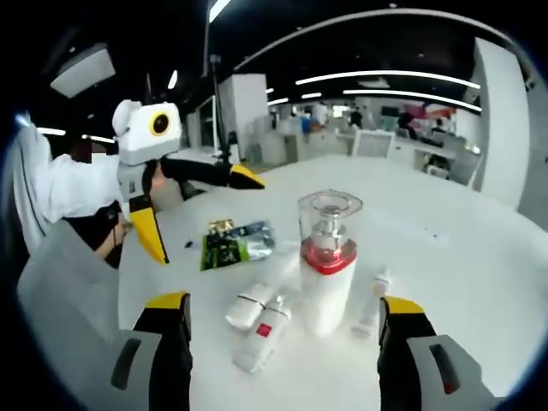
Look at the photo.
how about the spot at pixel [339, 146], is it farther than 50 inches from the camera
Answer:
Yep
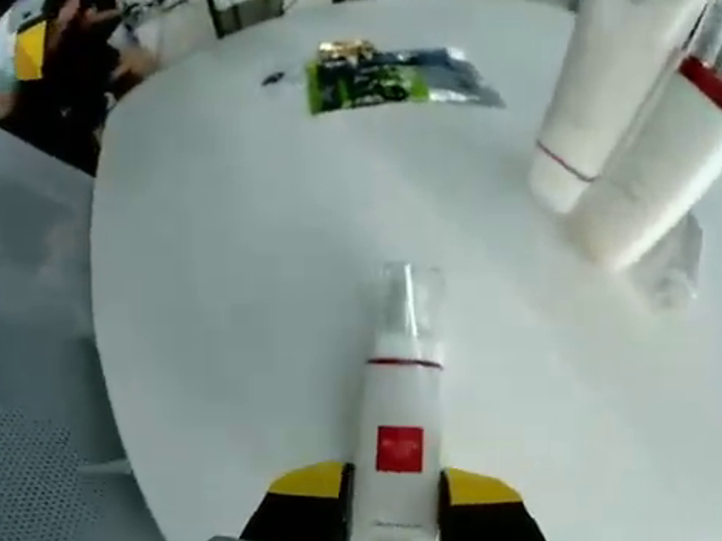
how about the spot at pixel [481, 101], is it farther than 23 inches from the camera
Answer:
Nope
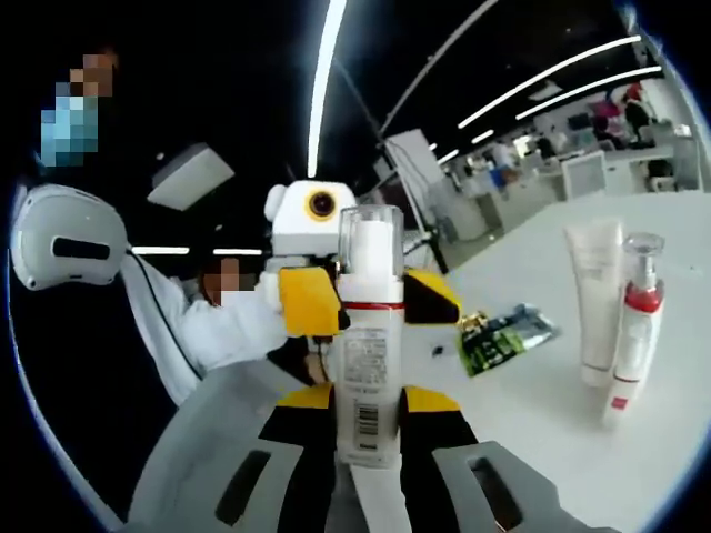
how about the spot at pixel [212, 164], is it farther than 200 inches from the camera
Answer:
Nope
